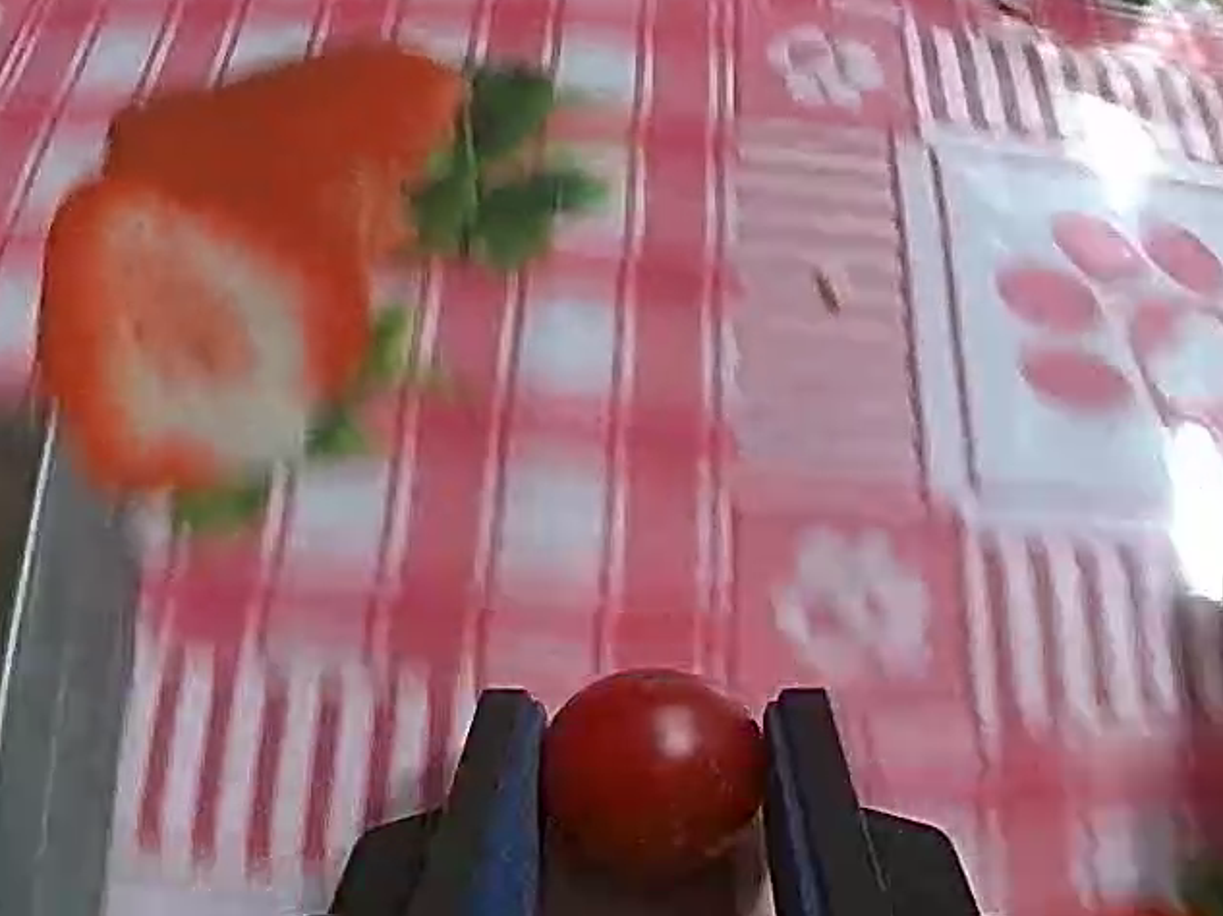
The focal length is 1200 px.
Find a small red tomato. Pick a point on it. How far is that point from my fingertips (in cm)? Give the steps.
Where the fingertips would meet: at (652, 730), depth: about 13.1 cm
Small red tomato: at (659, 758), depth: about 11.5 cm
Ahead = object depth - fingertip depth = 11.5 - 13.1 = -1.6 cm
Right of the fingertips: about 0.1 cm
Down from the fingertips: about -0.1 cm
Straight-line distance = sqrt(ahead^2 + right^2 + down^2) = sqrt((-1.6)^2 + 0.1^2 + (-0.1)^2) = 1.6 cm
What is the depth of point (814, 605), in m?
0.144
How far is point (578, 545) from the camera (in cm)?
14.6
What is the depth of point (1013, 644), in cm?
14.4
